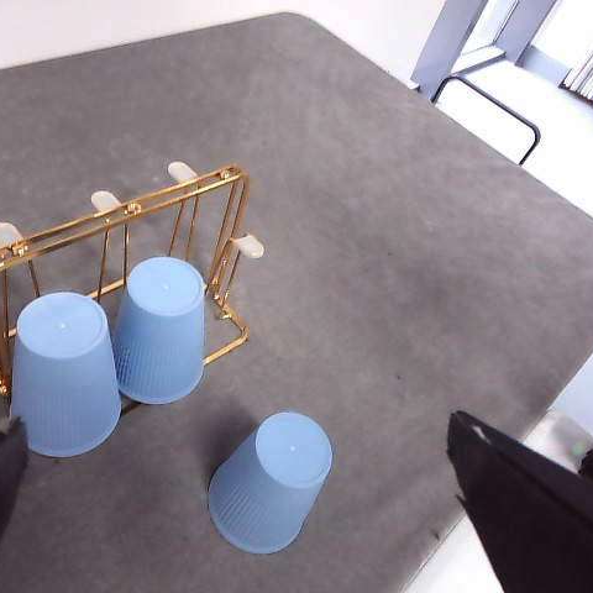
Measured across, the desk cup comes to 3 inches.
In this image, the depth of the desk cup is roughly 15 inches.
